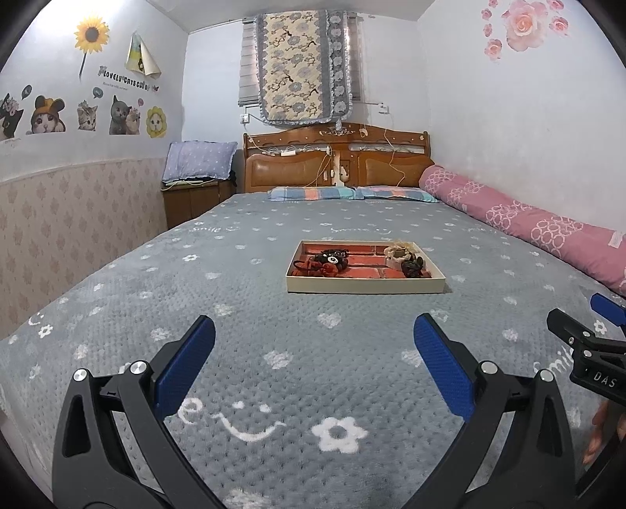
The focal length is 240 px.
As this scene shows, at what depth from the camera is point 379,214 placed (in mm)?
1237

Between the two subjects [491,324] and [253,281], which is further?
[253,281]

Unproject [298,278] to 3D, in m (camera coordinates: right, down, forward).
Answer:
(-0.028, 0.056, 0.473)

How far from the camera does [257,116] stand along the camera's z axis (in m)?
2.053

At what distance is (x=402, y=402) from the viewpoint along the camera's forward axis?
0.713ft

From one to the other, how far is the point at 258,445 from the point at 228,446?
3.0 cm

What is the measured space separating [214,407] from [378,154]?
88.99 inches

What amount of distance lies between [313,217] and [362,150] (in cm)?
127.5

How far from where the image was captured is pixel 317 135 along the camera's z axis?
2080 millimetres

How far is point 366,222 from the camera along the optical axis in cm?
106.8

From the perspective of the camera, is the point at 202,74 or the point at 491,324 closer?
the point at 491,324

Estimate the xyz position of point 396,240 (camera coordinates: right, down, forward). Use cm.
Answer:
(28.6, -2.9, 79.9)

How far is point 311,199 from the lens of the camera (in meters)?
1.691

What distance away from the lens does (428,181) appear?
181.4 cm

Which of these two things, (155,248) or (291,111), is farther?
(291,111)

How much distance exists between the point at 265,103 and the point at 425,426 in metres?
2.393

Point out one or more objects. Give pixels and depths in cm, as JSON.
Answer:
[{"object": "jewelry tray", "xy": [366, 284], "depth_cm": 46.1}, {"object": "grey blanket", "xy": [274, 298], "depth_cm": 45.7}]

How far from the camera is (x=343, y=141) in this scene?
6.857 ft
